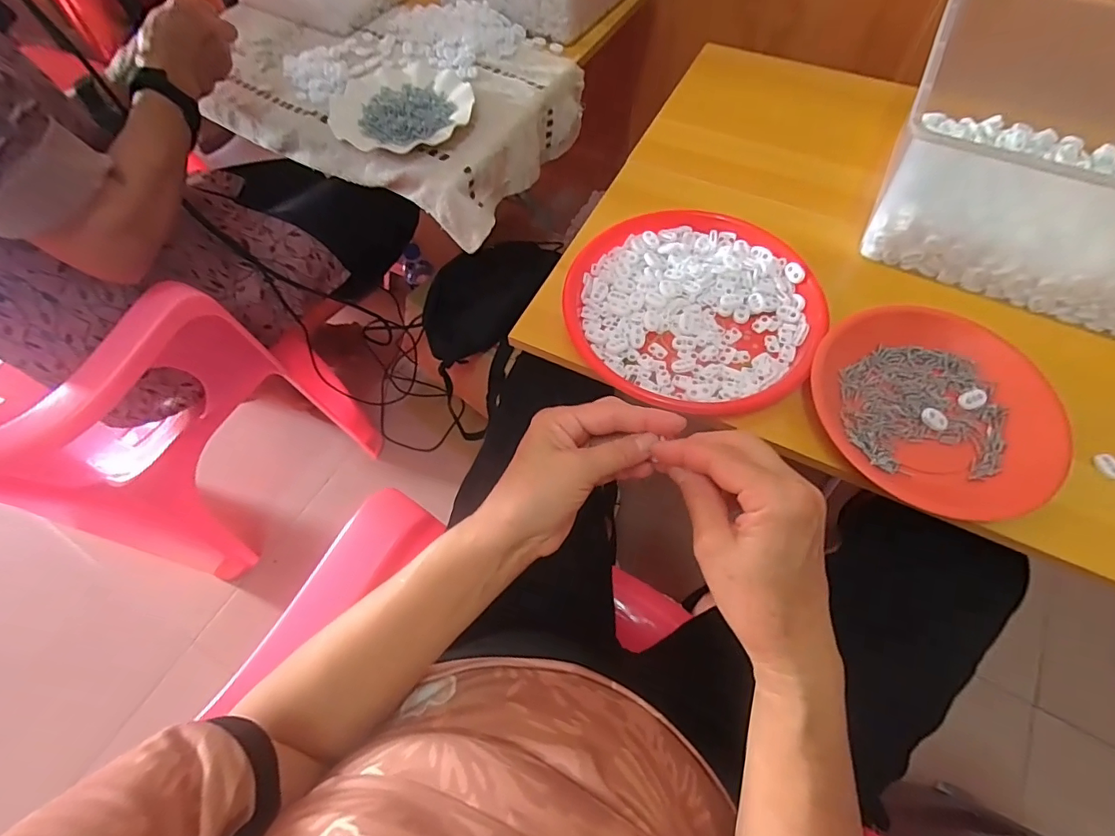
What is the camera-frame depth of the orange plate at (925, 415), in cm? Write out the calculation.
Opposite edges: (817, 413), (1066, 413)
Physical size parallel to the image plane: about 21.5 cm
Size in pixels = 1066 - 817 = 249 px
Focal length: about 500 px
Depth = focal length * physical size / size in pixels = 500 * 21.5 / 249 = 43.2 cm
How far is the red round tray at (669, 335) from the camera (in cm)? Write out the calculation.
Opposite edges: (563, 314), (828, 314)
Physical size parallel to the image plane: about 25.9 cm
Size in pixels = 828 - 563 = 265 px
Depth = focal length * physical size / size in pixels = 500 * 25.9 / 265 = 48.9 cm
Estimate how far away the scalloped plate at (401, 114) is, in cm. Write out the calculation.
Opposite edges: (328, 124), (474, 95)
Physical size parallel to the image plane: about 19.7 cm
Size in pixels = sqrt((474 - 328)^2 + (124 - 95)^2) = 149 px
Depth = focal length * physical size / size in pixels = 500 * 19.7 / 149 = 66.1 cm
